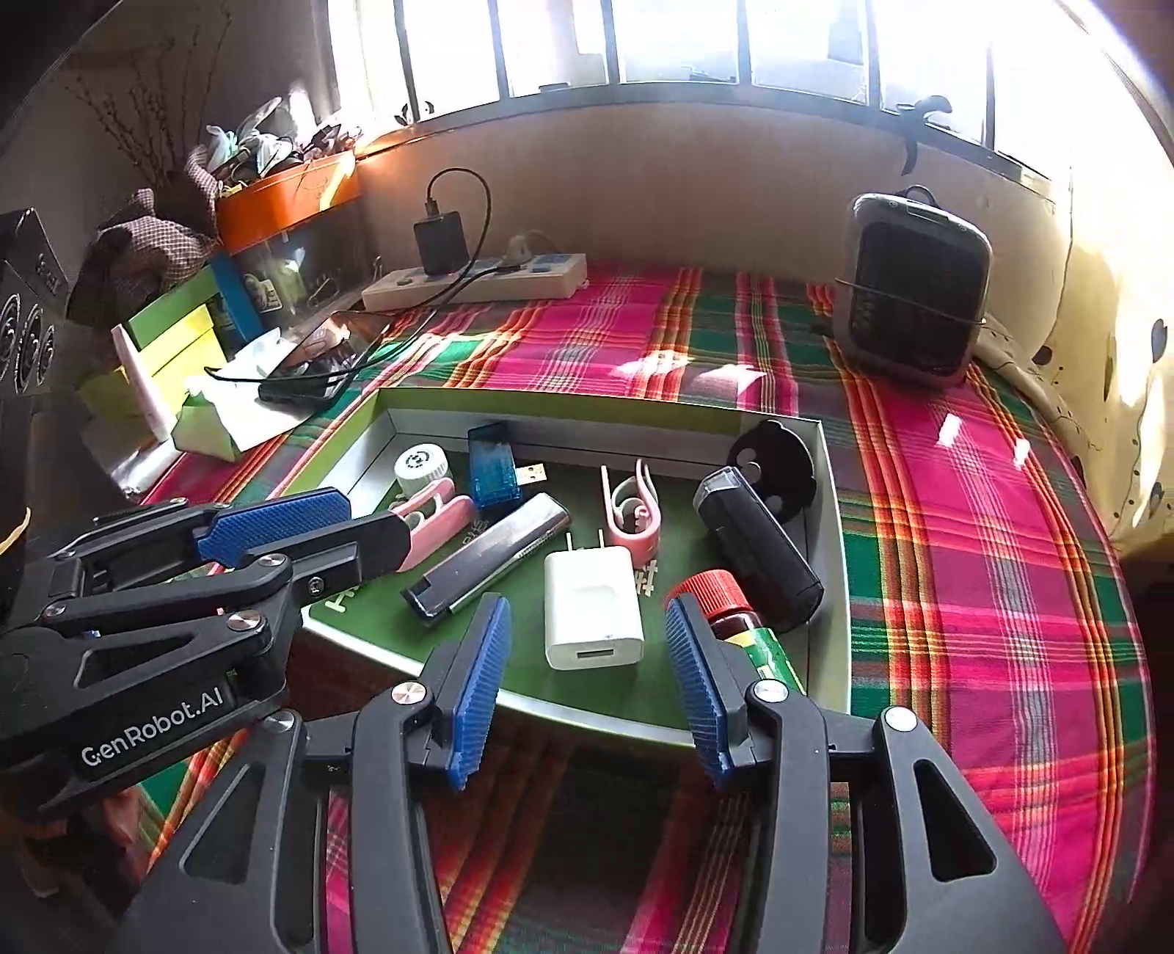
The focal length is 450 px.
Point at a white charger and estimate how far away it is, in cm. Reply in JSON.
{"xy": [593, 617], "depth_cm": 14.6}
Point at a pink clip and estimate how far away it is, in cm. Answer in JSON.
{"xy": [434, 518], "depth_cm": 18.9}
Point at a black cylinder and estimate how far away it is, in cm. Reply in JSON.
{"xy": [756, 558], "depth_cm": 15.1}
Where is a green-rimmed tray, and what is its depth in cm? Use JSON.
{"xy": [830, 514], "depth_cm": 15.4}
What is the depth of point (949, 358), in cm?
23.4
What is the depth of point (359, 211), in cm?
51.7
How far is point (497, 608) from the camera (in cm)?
11.2
